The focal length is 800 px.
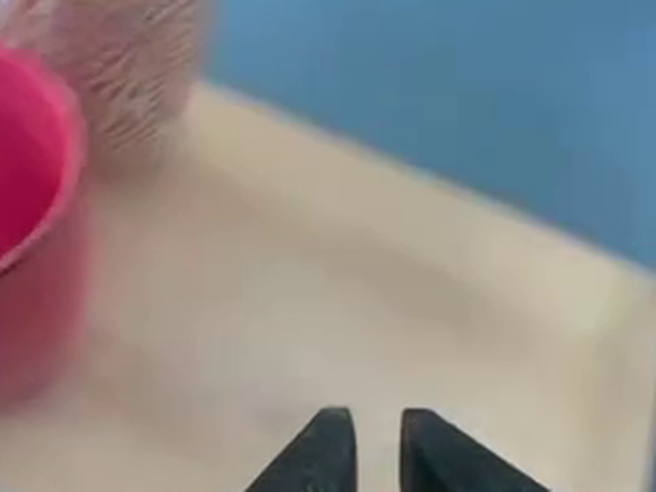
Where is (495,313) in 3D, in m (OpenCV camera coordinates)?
(0.068, 0.028, 0.326)

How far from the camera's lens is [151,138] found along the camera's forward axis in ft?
1.014

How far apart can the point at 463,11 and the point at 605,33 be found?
0.300ft

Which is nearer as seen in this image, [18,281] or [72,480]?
[18,281]

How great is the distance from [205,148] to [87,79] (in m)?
0.085

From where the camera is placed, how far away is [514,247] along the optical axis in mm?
346

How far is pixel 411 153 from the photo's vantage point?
0.422m

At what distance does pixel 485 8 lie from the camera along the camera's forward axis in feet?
1.621

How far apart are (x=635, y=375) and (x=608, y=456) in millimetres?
39

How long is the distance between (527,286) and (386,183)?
0.074 metres

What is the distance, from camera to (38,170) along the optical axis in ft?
0.758

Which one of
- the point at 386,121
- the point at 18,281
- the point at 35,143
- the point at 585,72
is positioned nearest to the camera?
the point at 18,281

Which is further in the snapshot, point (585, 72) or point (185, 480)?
point (585, 72)

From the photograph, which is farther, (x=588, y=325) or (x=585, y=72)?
(x=585, y=72)

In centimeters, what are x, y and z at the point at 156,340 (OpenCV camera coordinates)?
(-6.4, 3.5, 29.1)

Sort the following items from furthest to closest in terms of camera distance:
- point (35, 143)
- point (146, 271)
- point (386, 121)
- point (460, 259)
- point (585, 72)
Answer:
point (585, 72) > point (386, 121) > point (460, 259) > point (146, 271) > point (35, 143)

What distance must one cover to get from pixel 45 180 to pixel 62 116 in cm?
2.7

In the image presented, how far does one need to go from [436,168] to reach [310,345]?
15.5 centimetres

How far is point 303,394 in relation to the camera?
0.291 meters

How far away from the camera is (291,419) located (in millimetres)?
285

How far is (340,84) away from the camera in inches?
17.27

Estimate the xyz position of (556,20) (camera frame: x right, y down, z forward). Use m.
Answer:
(0.139, -0.137, 0.501)

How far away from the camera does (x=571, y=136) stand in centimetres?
45.0
